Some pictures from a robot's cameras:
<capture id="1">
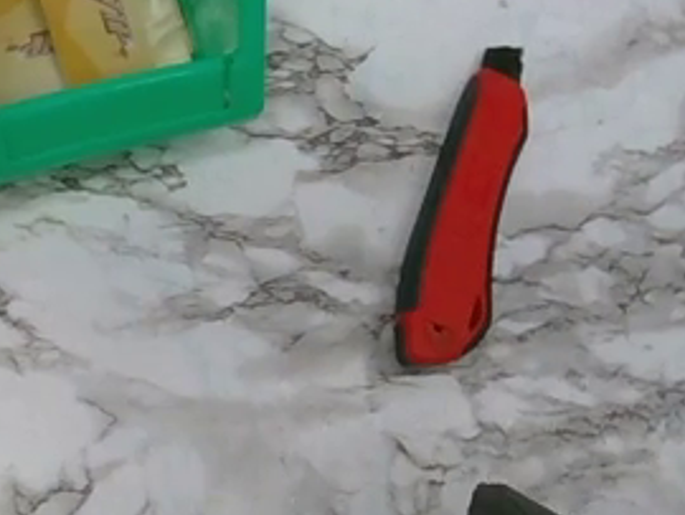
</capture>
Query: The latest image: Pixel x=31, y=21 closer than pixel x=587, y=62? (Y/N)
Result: Y
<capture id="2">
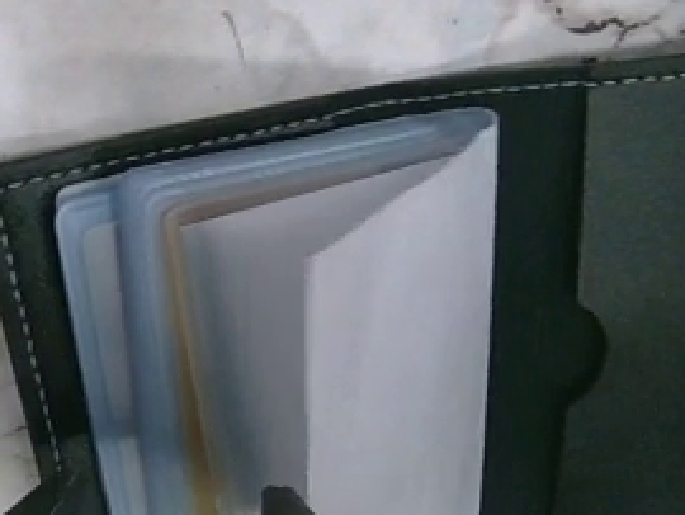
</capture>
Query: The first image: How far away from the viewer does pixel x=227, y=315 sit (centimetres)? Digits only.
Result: 41.0
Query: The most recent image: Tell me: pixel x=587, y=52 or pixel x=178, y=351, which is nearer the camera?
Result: pixel x=178, y=351
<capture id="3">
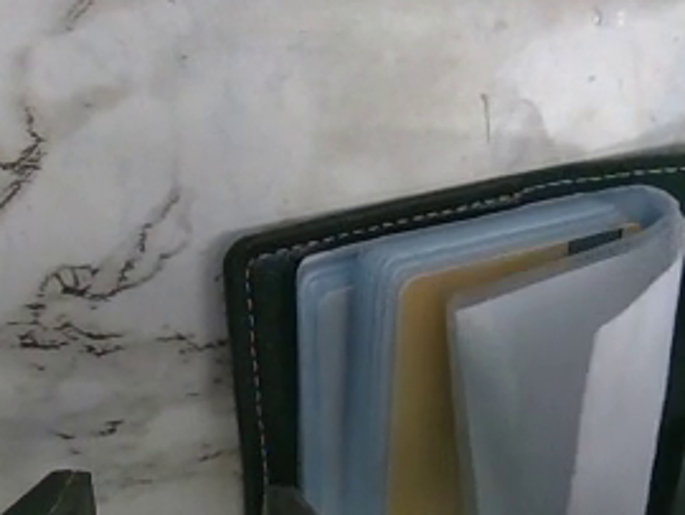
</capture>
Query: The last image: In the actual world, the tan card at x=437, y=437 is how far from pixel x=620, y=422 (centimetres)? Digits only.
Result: 3.1
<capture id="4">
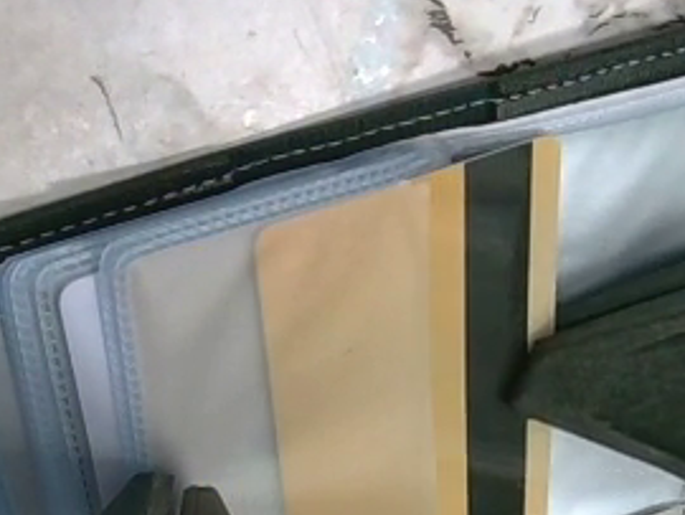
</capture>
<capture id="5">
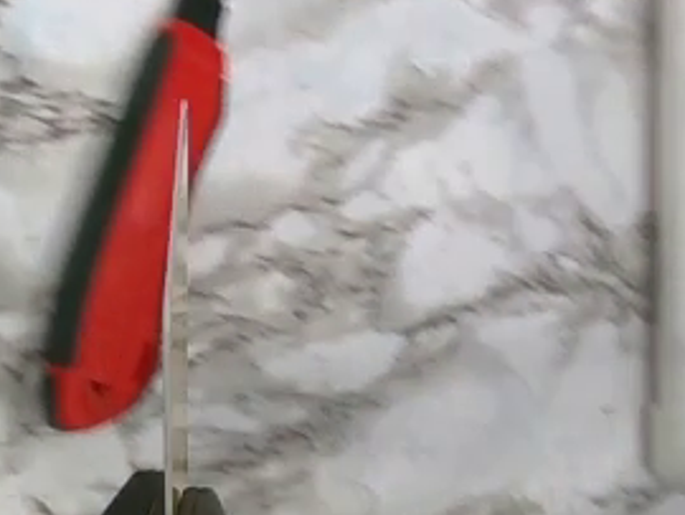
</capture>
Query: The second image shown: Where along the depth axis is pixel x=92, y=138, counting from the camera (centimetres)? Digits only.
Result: 15.3
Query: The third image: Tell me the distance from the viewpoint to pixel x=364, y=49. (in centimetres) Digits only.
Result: 16.9
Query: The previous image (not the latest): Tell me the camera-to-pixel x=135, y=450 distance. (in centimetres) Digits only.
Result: 14.3
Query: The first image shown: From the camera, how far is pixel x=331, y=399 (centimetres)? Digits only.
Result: 41.6
